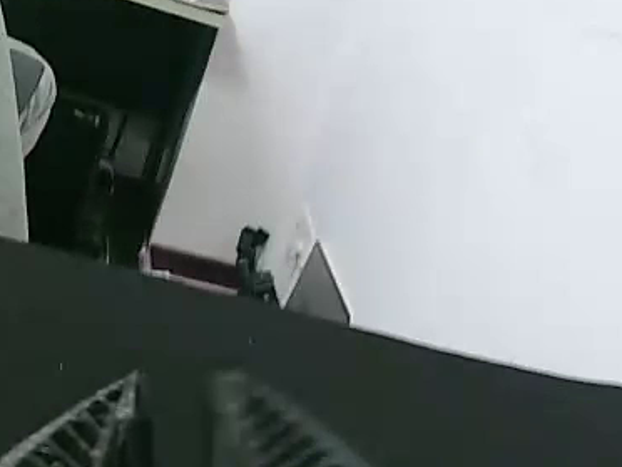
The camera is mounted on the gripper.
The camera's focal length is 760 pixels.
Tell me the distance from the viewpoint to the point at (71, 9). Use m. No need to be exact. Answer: about 1.52 meters
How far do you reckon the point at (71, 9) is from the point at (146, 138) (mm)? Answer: about 318 millimeters
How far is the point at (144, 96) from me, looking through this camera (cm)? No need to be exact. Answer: about 164 centimeters
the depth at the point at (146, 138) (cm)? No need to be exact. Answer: about 169 centimeters
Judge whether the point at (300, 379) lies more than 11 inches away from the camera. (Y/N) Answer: Y
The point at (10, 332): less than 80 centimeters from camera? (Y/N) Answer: Y
